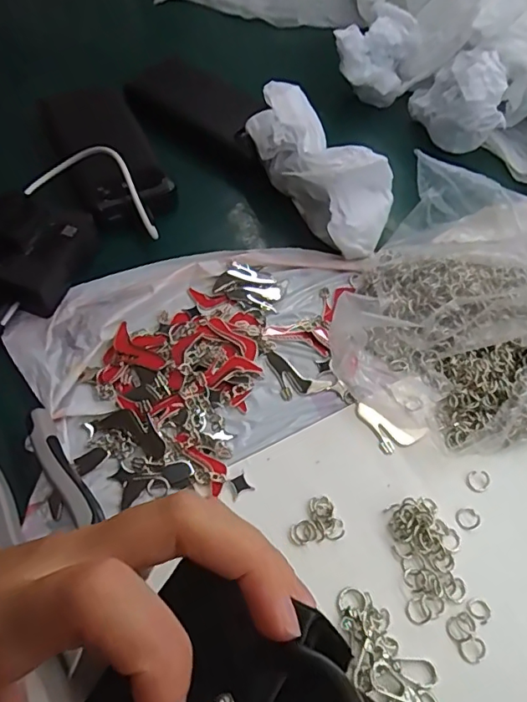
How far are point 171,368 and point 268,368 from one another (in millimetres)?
65

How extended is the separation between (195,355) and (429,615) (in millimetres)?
209

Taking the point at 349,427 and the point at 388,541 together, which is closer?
the point at 388,541

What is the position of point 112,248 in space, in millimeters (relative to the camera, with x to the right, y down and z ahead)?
(-122, -83, 417)

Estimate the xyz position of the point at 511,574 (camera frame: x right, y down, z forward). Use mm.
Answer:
(140, 127, 292)

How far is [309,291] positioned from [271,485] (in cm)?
15.3

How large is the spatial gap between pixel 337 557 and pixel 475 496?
9.4 cm

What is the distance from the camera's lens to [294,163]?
41.3 centimetres

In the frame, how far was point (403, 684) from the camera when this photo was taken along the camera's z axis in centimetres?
25.8

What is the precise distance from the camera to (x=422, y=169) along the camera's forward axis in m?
0.398

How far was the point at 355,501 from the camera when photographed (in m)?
0.310

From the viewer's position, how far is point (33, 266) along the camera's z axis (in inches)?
14.03

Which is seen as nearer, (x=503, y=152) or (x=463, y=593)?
(x=463, y=593)

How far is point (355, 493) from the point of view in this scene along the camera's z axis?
31.3 cm

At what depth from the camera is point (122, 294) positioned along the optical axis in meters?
0.375

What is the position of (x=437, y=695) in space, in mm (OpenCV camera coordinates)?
(88, 173, 260)

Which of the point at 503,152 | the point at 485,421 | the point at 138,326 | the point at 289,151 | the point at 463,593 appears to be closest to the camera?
the point at 463,593

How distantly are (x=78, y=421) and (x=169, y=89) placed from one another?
1.127ft

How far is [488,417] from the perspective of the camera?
0.331 meters

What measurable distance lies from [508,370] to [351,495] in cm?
13.5

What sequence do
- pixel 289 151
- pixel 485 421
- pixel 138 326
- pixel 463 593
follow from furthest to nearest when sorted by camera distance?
pixel 289 151, pixel 138 326, pixel 485 421, pixel 463 593

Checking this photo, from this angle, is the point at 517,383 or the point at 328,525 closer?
the point at 328,525

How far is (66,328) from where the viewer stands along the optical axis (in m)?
0.361
